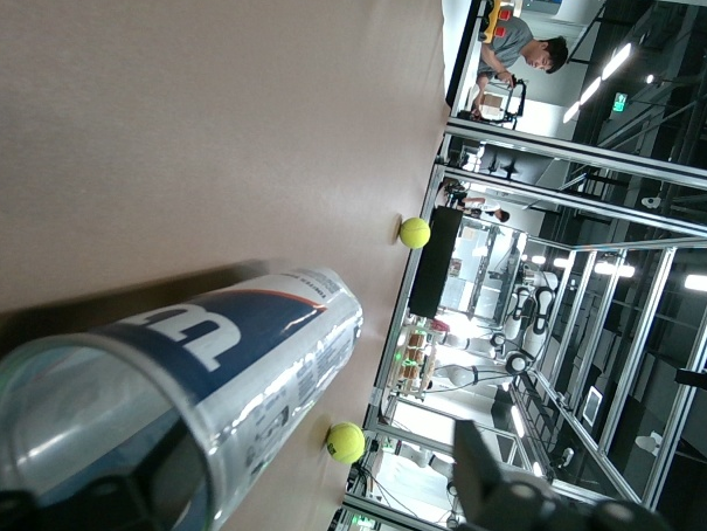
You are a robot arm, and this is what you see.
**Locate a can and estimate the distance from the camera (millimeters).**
(178, 394), 121 mm

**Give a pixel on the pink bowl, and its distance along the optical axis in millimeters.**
Pink bowl not visible.

